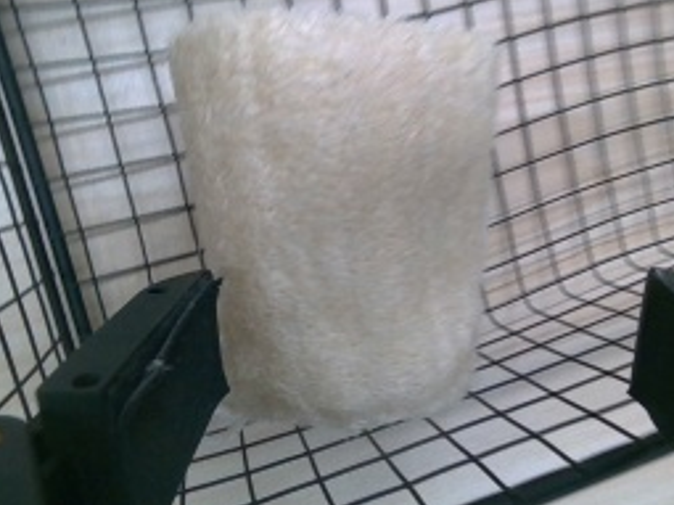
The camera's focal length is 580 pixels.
### the point at (498, 387) further from lens than the point at (366, 173)
yes

### Check whether the distance from the camera to the point at (529, 204) exceeds 4.8 inches.
yes

### Given the point at (482, 437) and the point at (463, 54), return the one farther from the camera.
Comparing the point at (463, 54) and the point at (482, 437), the more distant object is the point at (482, 437).

### the depth at the point at (511, 85)? Round it.
Relative to the camera, the point at (511, 85) sits at a depth of 7 inches.

### The point at (498, 387) is how far from the point at (239, 93)? Round it.
Measured in 3D, the distance from the point at (239, 93) to the point at (498, 387) is 5 inches.

### Measure how far the point at (511, 85) and the point at (482, 437) are from each other. Round it.
The point at (482, 437) lies at a distance from the point at (511, 85) of about 4 inches.

### What's the depth to the point at (239, 93)? Round it.
The z-distance from the camera to the point at (239, 93) is 4 inches.

### Find the distance between the point at (463, 54) and the point at (529, 204). Round it.
The 3D distance between the point at (463, 54) and the point at (529, 204) comes to 3 inches.

